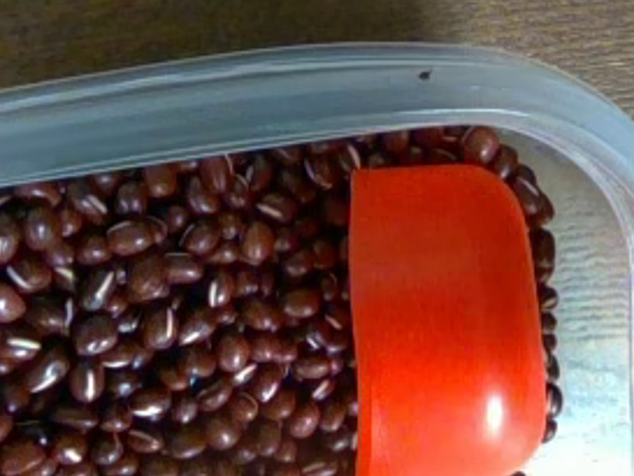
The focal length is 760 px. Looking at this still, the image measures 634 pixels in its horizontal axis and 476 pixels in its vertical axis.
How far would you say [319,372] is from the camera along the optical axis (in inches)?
5.62

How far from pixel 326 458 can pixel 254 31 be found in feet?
0.31

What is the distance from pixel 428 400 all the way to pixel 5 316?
6.9 centimetres

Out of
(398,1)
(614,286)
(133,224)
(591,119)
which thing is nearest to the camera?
(591,119)

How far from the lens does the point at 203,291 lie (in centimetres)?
13.7

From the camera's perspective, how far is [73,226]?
12.7cm

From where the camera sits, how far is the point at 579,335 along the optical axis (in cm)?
19.9

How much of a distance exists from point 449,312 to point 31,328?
6.9 cm

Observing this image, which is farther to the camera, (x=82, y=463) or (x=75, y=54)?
(x=75, y=54)

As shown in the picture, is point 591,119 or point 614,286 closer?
point 591,119

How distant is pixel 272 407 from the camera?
0.14 meters

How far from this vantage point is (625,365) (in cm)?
20.2

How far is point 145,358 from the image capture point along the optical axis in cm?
13.6

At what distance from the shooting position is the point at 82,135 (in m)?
0.11

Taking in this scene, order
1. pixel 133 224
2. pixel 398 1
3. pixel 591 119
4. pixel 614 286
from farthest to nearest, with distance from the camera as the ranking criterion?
pixel 614 286, pixel 398 1, pixel 133 224, pixel 591 119

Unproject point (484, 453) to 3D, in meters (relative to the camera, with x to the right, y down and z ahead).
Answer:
(0.028, 0.036, 0.125)

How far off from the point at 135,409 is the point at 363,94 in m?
0.07

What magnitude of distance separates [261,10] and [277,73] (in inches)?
2.89

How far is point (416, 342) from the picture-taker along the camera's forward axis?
0.12 m

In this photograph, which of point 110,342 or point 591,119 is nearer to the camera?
point 591,119

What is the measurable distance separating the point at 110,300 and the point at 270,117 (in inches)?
1.91

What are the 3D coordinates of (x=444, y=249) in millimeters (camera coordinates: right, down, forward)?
(22, 2, 125)

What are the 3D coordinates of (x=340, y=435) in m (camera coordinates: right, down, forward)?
(0.005, 0.039, 0.149)
